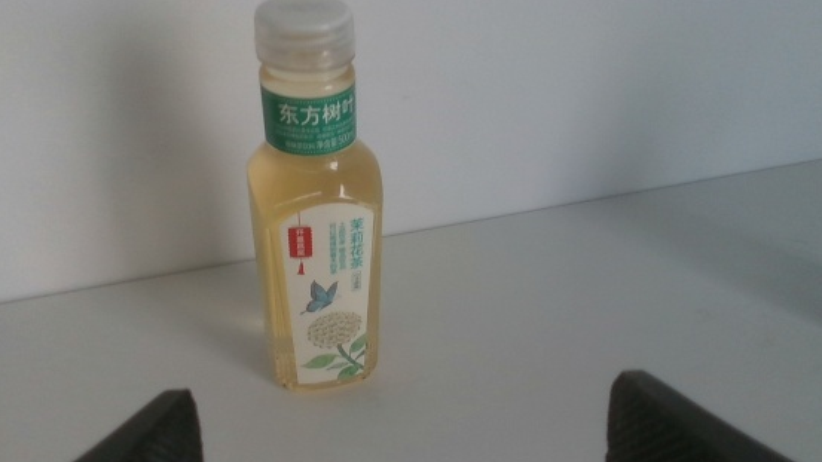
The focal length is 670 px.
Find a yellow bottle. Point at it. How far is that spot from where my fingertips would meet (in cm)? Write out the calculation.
Where the fingertips would meet: pixel (415, 423), depth ≈ 11.9 cm
Yellow bottle: pixel (317, 213), depth ≈ 29.1 cm
Forward = object depth - fingertip depth = 29.1 - 11.9 = 17.2 cm
Right of the fingertips ≈ -3.7 cm
Down from the fingertips ≈ -5.0 cm
Straight-line distance = √(forward² + right² + down²) = √(17.2² + (-3.7)² + (-5.0)²) = 18.3 cm
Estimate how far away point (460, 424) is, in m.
0.355
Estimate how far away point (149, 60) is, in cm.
35.6
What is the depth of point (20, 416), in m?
0.351
